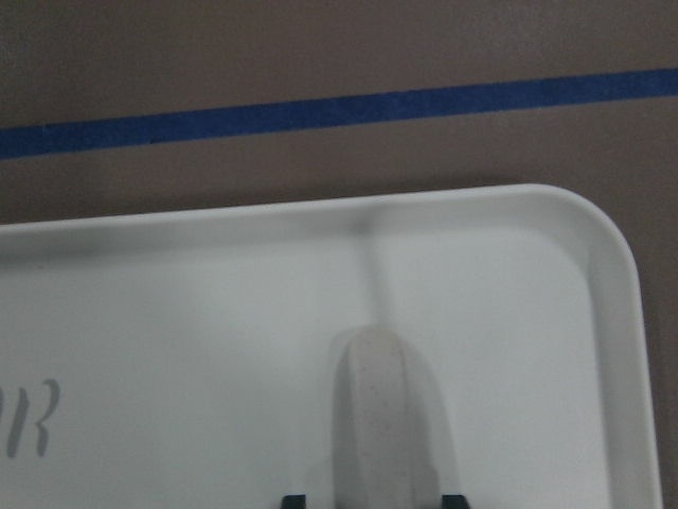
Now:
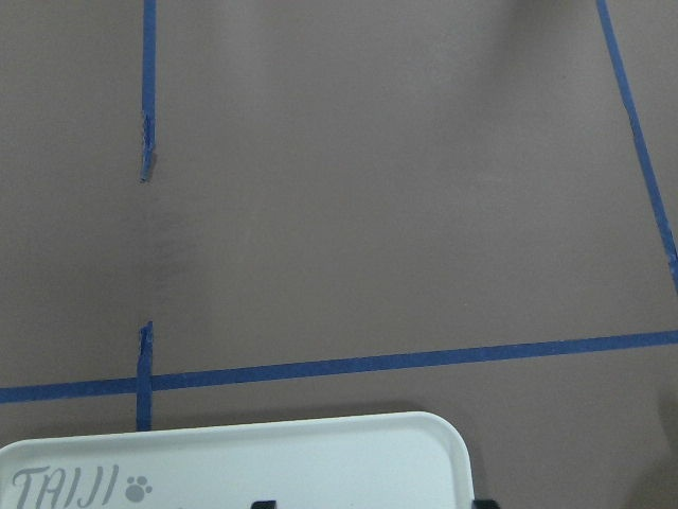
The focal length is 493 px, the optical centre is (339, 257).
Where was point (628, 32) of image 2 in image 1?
out of view
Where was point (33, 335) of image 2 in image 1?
out of view
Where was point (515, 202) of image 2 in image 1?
out of view
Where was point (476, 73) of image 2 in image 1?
out of view
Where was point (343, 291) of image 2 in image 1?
out of view
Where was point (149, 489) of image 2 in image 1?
out of view
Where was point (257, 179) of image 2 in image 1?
out of view
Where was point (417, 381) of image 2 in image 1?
[521, 136]
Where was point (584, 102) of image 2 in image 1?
out of view
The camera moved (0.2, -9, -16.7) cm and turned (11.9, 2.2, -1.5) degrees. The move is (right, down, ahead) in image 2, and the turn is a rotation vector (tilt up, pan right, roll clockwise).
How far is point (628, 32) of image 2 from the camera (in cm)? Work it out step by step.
In image 1: out of view, so can't triangulate
Estimated depth ≈ 43.7 cm
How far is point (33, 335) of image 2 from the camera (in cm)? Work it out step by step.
In image 1: out of view, so can't triangulate
Estimated depth ≈ 33.0 cm
